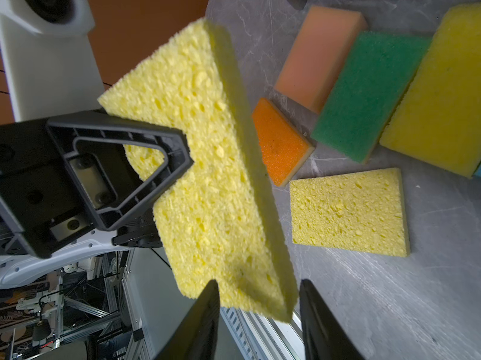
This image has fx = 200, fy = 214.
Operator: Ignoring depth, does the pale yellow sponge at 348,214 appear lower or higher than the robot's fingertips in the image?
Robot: The pale yellow sponge at 348,214 is higher in the image.
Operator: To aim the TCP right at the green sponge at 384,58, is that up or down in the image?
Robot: Head up to aim at the green sponge at 384,58.
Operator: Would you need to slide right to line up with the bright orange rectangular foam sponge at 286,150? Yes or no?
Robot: Yes.
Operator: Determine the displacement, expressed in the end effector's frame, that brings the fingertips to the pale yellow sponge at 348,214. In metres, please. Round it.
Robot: The TCP reaches the pale yellow sponge at 348,214 after a tool-frame translation of 0.10 m right, 0.04 m down and 0.11 m forward.
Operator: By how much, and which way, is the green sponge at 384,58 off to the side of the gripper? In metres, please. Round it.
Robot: 0.13 m right or so.
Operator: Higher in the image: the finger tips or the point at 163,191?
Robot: In the image, the point at 163,191 appears higher than the finger tips.
